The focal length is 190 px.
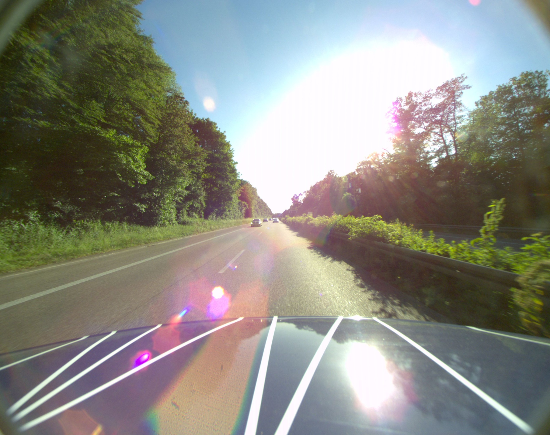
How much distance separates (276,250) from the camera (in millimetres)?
9893

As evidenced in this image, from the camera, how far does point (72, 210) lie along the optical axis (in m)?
11.6

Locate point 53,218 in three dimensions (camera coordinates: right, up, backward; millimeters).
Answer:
(-12260, 50, -10636)

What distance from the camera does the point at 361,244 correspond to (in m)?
6.84

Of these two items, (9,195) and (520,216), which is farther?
(520,216)

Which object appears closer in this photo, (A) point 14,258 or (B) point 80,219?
(A) point 14,258

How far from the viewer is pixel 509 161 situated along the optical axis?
16.8 metres

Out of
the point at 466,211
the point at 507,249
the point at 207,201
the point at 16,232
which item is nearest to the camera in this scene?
the point at 16,232

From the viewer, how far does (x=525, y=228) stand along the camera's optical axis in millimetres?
14423

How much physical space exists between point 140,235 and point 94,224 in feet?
9.08

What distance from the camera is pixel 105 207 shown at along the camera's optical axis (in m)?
14.4

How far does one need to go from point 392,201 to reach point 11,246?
3862 cm

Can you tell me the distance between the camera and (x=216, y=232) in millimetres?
23368

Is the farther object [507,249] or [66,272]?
[507,249]

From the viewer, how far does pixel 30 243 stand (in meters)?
8.53

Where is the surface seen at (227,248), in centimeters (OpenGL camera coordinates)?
(-271, -163, -1081)

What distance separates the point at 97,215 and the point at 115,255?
23.0ft

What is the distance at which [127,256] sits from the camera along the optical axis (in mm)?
9318

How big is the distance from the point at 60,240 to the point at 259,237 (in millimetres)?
11438

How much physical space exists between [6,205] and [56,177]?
3.16 meters

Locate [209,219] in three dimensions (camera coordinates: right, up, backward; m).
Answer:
(-11.94, -0.06, -34.75)

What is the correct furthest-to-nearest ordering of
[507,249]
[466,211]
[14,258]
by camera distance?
[466,211], [507,249], [14,258]

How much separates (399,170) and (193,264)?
43.4m
